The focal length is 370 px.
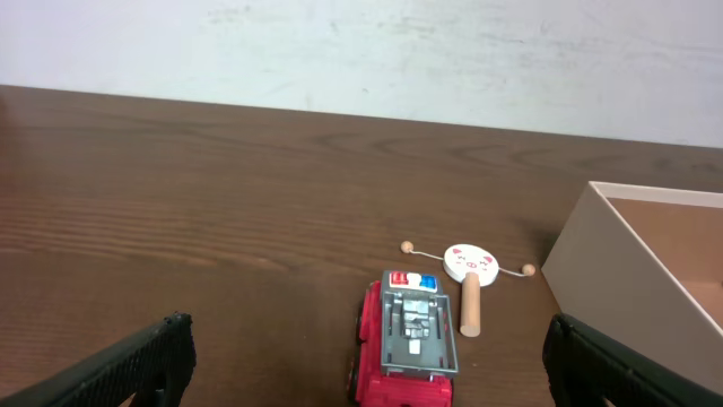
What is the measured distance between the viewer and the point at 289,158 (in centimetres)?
47.6

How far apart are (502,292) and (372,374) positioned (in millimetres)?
175

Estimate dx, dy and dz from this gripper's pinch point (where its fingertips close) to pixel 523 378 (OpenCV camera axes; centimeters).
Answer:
(11.6, 9.2, 16.8)

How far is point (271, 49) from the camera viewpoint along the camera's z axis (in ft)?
1.791

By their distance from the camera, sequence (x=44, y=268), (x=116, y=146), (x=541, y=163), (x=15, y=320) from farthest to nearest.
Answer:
(x=541, y=163), (x=116, y=146), (x=44, y=268), (x=15, y=320)

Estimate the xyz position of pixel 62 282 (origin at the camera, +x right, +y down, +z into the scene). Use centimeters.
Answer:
(-24.2, 6.2, 29.0)

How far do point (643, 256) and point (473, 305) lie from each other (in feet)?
0.395

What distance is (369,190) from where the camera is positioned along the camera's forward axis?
436 mm

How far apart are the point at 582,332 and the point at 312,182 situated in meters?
0.376

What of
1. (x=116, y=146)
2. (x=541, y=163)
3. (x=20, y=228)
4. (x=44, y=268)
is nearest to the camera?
(x=44, y=268)

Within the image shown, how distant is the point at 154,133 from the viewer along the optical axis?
1.629 feet

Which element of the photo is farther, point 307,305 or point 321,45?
point 321,45

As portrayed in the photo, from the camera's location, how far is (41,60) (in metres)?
0.555

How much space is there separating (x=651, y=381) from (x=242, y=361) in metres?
0.246

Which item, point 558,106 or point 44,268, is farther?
point 558,106

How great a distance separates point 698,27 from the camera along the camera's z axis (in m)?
0.529

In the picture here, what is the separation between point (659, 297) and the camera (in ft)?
0.717

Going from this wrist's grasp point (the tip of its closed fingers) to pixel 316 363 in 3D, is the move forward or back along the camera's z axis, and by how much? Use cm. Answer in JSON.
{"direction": "forward", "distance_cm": 16.2}

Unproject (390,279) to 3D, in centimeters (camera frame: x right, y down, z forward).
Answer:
(1.6, 4.8, 23.3)

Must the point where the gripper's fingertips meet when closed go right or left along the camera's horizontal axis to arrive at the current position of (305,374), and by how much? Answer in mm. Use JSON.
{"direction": "left", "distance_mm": 40}

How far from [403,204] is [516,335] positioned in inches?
7.22

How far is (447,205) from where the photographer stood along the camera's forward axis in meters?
0.428

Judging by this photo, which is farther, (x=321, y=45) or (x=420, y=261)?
(x=321, y=45)

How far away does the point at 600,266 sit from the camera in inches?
10.65

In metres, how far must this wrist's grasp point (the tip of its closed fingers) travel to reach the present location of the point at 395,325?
0.116

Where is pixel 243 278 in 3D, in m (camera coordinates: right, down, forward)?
(-0.103, 0.063, 0.312)

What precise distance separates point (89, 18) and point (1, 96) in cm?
18.2
